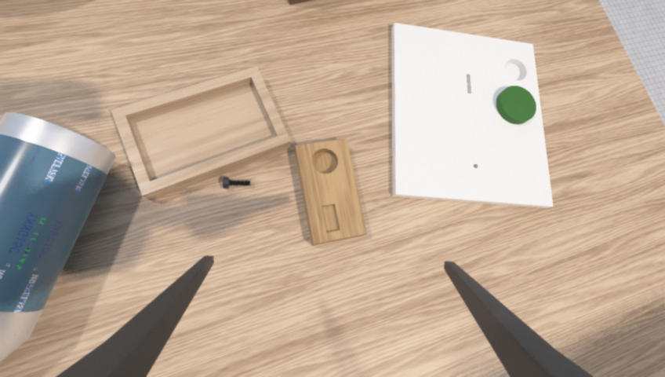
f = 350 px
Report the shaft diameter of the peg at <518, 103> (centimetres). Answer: 3.8 centimeters
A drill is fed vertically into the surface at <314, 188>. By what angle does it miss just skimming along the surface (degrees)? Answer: 90 deg
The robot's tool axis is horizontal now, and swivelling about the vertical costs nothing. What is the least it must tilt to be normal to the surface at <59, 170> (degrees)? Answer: 47 deg
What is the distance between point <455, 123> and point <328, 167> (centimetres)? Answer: 12.8 centimeters
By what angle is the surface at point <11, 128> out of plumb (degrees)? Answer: 74 deg
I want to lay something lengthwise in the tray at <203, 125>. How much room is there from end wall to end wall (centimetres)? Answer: 10.1 centimeters
